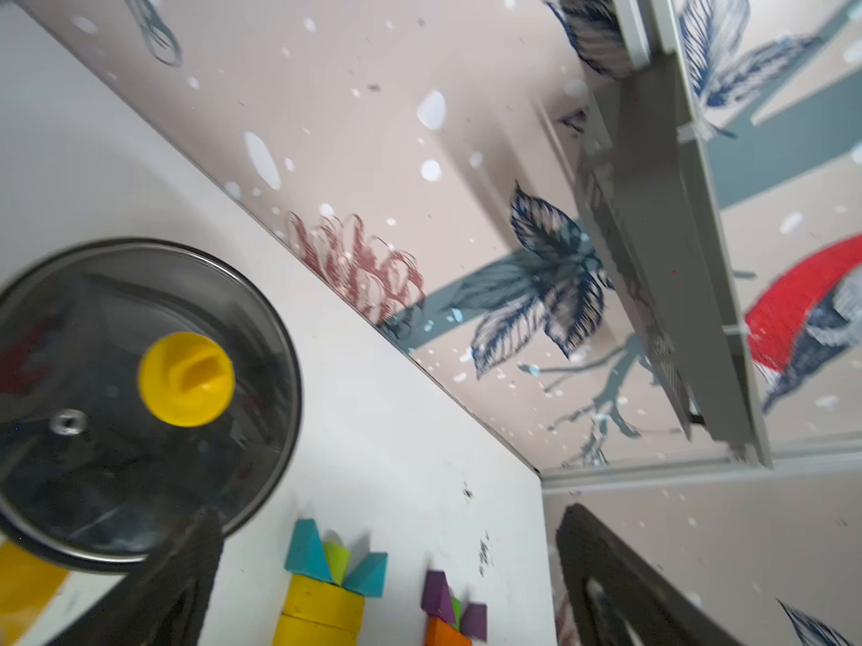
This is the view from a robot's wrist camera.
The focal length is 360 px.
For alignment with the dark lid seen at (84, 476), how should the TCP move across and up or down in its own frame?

The in-plane displacement from the gripper axis to the dark lid seen at (84, 476) amounts to 13.7 centimetres to the left and 4.6 centimetres down.

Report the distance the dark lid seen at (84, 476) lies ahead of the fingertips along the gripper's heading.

Estimated 5.3 centimetres.

